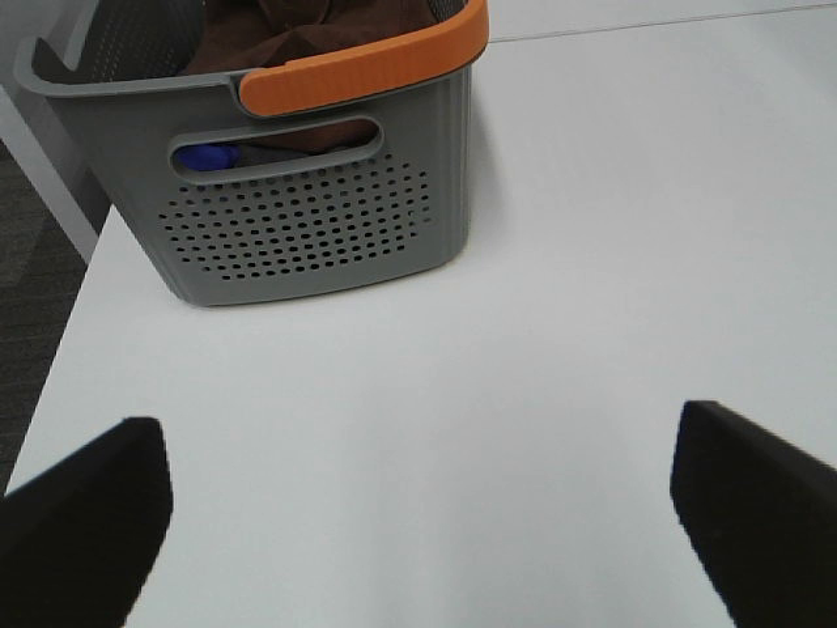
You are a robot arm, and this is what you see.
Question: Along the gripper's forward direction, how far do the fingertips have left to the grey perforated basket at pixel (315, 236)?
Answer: 30.7 centimeters forward.

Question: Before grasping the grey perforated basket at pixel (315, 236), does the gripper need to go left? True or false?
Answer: True

